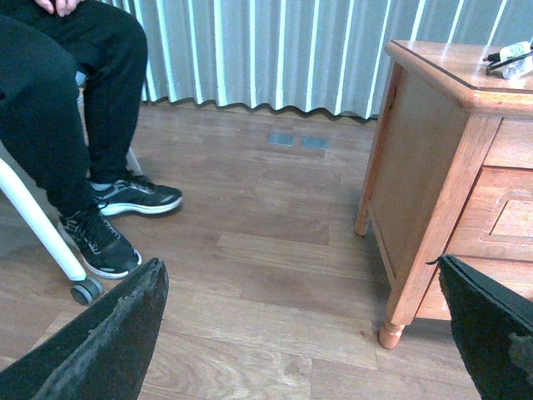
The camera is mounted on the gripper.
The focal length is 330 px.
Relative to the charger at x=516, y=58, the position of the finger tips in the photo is lower.
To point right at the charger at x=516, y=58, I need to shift 28.6 cm right and 2.2 cm up.
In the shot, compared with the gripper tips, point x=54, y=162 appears higher.
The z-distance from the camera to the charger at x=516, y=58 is 38.9 cm.
